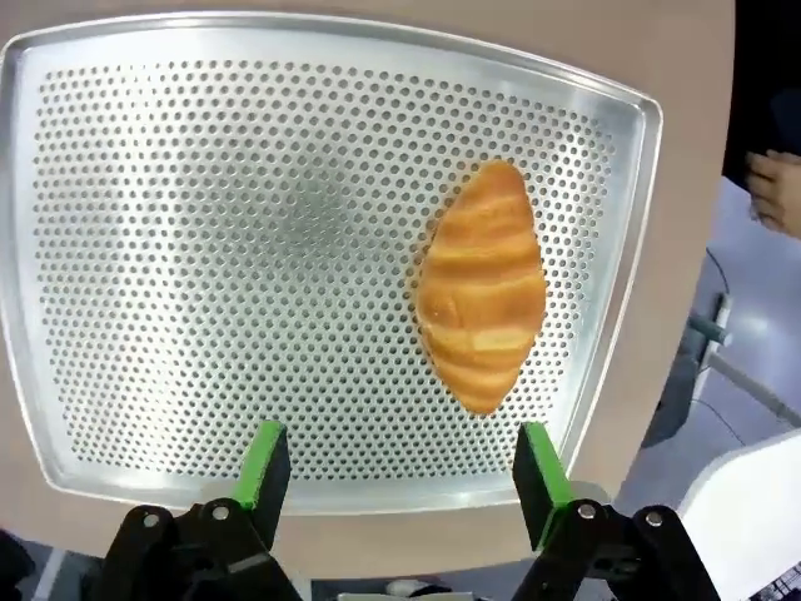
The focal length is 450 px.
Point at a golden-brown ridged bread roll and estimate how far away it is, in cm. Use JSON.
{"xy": [482, 278], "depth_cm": 22.0}
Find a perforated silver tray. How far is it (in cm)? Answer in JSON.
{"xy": [229, 182], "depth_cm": 22.0}
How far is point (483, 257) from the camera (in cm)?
22.0
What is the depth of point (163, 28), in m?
0.18
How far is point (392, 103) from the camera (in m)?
0.22
